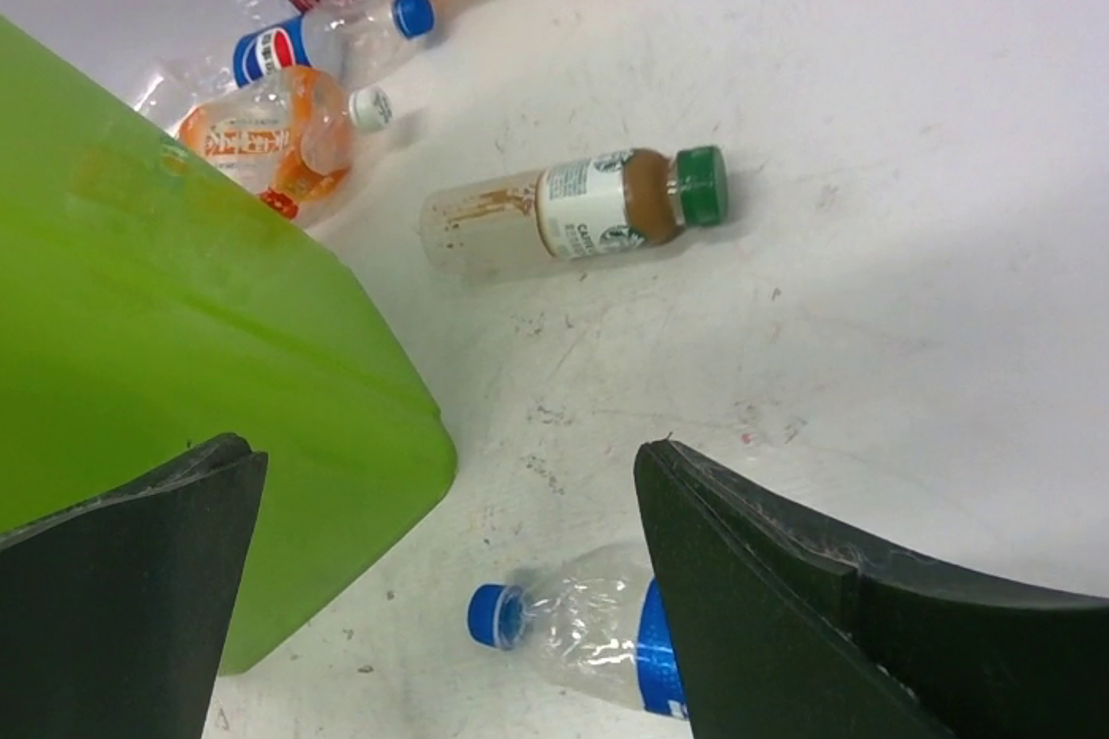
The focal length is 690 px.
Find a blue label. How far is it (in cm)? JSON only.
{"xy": [270, 49], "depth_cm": 54.1}
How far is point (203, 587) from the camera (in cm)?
11.8
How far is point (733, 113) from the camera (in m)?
0.383
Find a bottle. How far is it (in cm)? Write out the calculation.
Pixel: (611, 203)
Endpoints: (423, 238), (725, 181)
Apparent size = √((725 - 423)² + (238 - 181)²) = 307 px
Actual size ≈ 17.0 cm
Depth = focal length × actual size / apparent size = 690 × 17.0 / 307 = 38.2 cm
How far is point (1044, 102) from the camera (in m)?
0.307
